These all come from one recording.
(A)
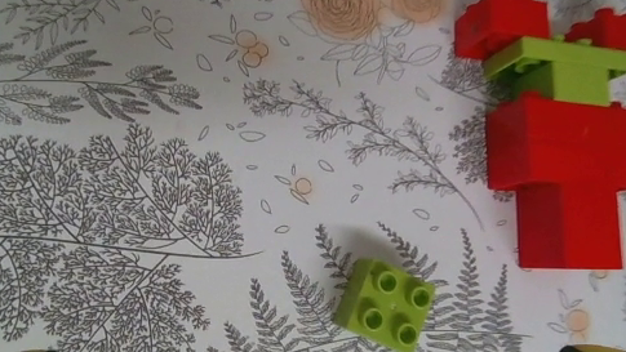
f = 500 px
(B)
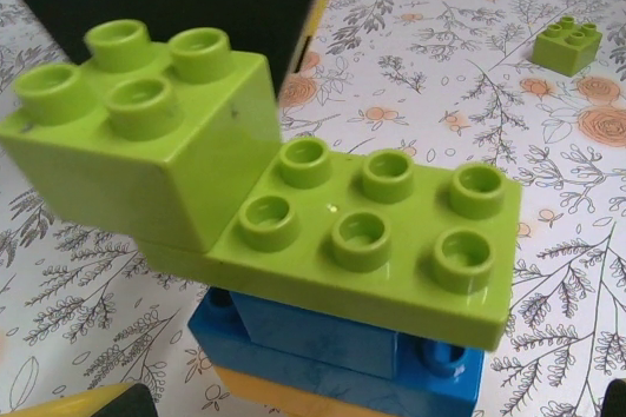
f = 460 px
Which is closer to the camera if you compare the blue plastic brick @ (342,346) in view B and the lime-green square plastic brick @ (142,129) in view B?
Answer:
The lime-green square plastic brick is closest.
